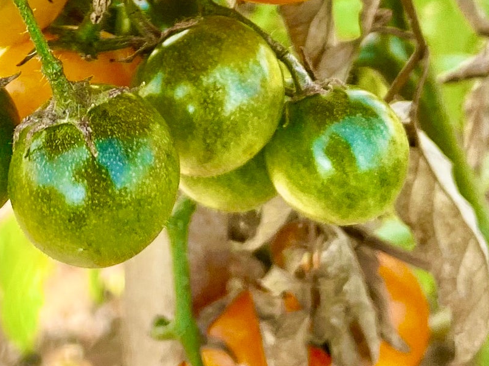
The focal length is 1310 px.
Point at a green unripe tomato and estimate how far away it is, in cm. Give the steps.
Position in the image: (95, 183)
Opposite edges: (30, 237), (163, 123)
Apparent span = sqrt((163 - 30)**2 + (237 - 123)**2) = 175 px
True span ~ 2.2 cm
Depth = focal length * true span / apparent span = 1310 * 2.2 / 175 = 16.5 cm
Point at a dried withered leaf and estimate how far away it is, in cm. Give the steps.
Position in the image: (449, 246)
Opposite edges: (418, 136), (480, 348)
Apparent span = sqrt((480 - 418)**2 + (348 - 136)**2) = 221 px
True span ~ 4.0 cm
Depth = focal length * true span / apparent span = 1310 * 4.0 / 221 = 23.7 cm
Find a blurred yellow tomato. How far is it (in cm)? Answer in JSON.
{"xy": [4, 7], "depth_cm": 19.4}
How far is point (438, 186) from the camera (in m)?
0.236
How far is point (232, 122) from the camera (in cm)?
18.6
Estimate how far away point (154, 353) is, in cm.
29.9
